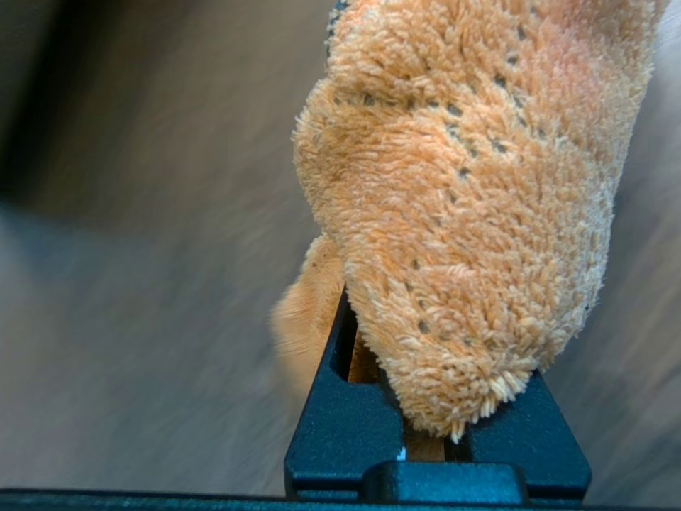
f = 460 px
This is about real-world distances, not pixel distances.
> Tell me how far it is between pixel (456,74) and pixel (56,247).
25.0 centimetres
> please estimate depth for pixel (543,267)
7.3 centimetres
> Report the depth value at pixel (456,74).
7.2 centimetres
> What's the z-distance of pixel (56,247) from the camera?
25.4 centimetres
